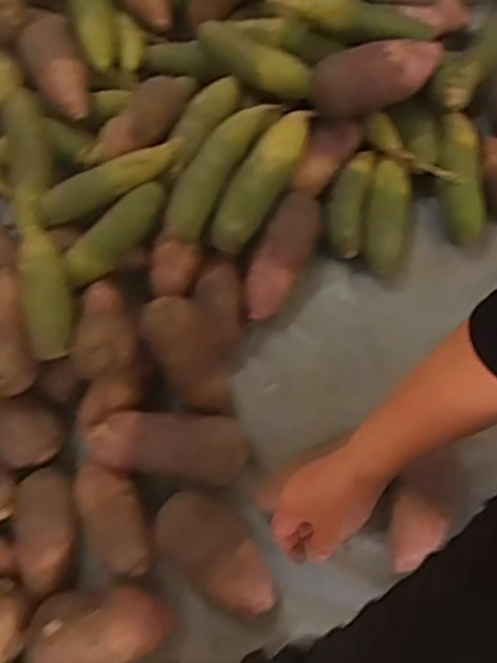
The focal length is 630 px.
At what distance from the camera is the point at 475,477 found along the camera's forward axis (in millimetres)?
719

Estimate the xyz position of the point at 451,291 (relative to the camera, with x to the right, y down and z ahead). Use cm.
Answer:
(26.6, -5.3, 80.6)

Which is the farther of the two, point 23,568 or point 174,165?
point 174,165

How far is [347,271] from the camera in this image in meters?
0.827

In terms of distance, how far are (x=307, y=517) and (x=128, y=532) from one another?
0.868 feet

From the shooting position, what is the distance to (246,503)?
0.747 m

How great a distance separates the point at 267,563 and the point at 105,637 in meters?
0.174

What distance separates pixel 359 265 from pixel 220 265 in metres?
0.183

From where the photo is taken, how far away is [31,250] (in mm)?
785

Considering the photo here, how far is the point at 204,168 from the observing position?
0.767 metres

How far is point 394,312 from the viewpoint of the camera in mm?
798

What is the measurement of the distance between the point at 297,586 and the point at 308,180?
1.636ft

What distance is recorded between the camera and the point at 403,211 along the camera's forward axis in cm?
83.8

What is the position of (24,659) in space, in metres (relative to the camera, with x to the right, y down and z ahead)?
(-0.228, 0.335, 0.667)

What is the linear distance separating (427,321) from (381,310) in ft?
0.198

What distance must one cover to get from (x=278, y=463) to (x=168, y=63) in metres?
0.617

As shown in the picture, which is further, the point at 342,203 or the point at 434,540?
the point at 342,203

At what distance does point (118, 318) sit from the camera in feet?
2.257

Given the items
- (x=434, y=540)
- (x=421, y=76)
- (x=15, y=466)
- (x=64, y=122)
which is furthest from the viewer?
(x=64, y=122)

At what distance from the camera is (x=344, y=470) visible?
47.4 centimetres

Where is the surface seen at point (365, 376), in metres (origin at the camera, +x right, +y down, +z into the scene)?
(0.142, 0.054, 0.751)

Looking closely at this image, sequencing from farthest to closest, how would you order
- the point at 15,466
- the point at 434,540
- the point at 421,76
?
the point at 421,76 > the point at 15,466 > the point at 434,540

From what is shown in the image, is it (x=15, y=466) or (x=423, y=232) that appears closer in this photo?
(x=15, y=466)
